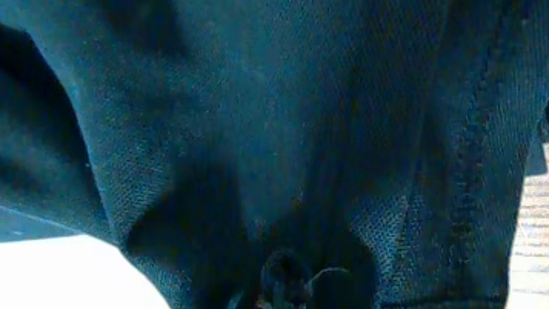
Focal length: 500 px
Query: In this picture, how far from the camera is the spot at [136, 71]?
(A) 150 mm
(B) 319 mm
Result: (A) 150 mm
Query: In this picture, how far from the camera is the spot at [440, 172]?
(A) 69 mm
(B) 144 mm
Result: (B) 144 mm
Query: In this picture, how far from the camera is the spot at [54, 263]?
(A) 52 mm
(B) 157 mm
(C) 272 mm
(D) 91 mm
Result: (C) 272 mm
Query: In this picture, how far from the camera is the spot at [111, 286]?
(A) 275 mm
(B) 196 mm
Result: (A) 275 mm
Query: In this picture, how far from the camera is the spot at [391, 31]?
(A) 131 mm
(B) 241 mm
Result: (A) 131 mm
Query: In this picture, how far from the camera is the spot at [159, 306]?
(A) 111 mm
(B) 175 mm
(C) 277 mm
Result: (C) 277 mm
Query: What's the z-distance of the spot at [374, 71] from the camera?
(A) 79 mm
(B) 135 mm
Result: (B) 135 mm
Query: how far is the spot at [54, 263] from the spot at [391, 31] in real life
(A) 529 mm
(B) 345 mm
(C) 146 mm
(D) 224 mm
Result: (D) 224 mm
